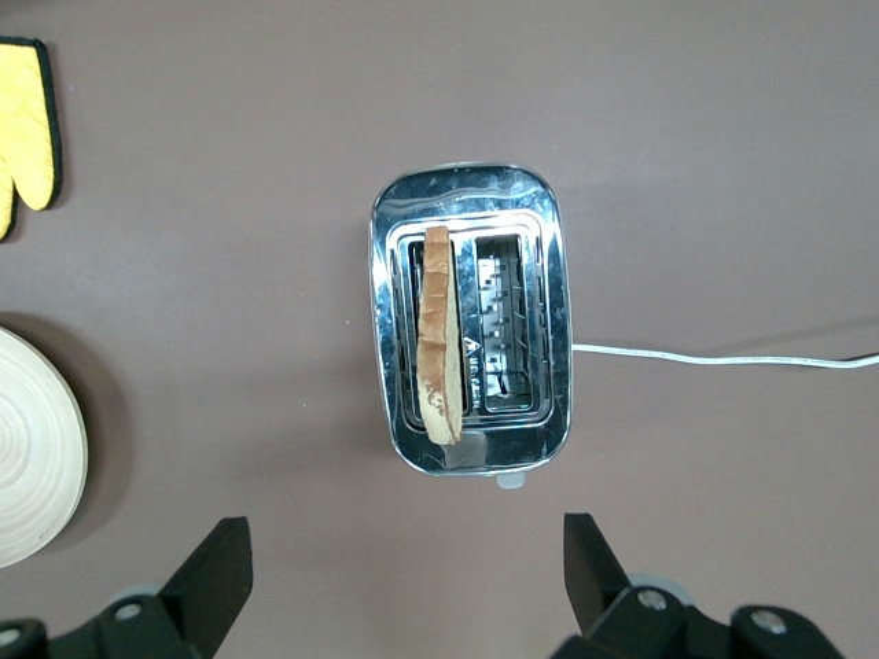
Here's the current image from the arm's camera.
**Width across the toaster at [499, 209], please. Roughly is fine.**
Around 152mm.

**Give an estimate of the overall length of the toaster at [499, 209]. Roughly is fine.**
Around 246mm.

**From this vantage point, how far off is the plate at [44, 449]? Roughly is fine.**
Around 612mm.

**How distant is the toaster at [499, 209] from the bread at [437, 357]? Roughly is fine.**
Around 136mm.

